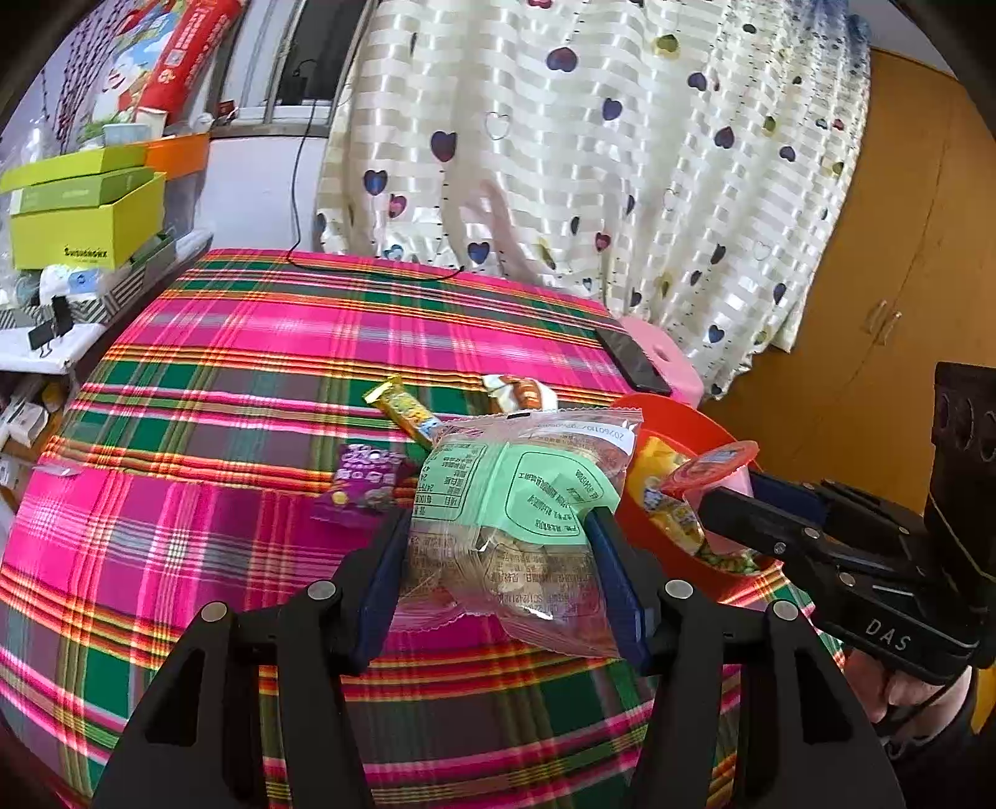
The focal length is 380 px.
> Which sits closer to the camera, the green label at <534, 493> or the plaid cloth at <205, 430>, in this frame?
green label
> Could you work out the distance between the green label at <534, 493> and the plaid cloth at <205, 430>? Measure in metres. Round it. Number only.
0.28
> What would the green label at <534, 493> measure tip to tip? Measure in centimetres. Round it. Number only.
5
